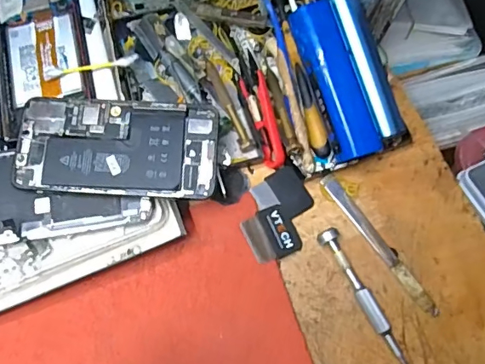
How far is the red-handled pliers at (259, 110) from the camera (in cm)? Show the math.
Edge pixels: (242, 53), (280, 167)
Actual span parallel to the image plane ~ 10.4 cm
Apparent span = sqrt((280 - 242)**2 + (167 - 53)**2) = 120 px
Focal length ~ 480 px
Distance = focal length * actual span / apparent span = 480 * 10.4 / 120 = 41.6 cm
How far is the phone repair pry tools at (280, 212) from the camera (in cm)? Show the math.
Edge pixels: (260, 182), (296, 252)
Actual span parallel to the image plane ~ 6.3 cm
Apparent span = sqrt((296 - 260)**2 + (252 - 182)**2) = 79 px
Distance = focal length * actual span / apparent span = 480 * 6.3 / 79 = 38.3 cm
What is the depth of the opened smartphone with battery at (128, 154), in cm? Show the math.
Edge pixels: (17, 141), (217, 153)
Actual span parallel to the image plane ~ 15.7 cm
Apparent span = sqrt((217 - 17)**2 + (153 - 141)**2) = 200 px
Distance = focal length * actual span / apparent span = 480 * 15.7 / 200 = 37.7 cm
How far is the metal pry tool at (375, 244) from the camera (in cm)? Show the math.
Edge pixels: (324, 177), (436, 314)
Actual span parallel to the image plane ~ 14.2 cm
Apparent span = sqrt((436 - 324)**2 + (314 - 177)**2) = 177 px
Distance = focal length * actual span / apparent span = 480 * 14.2 / 177 = 38.5 cm
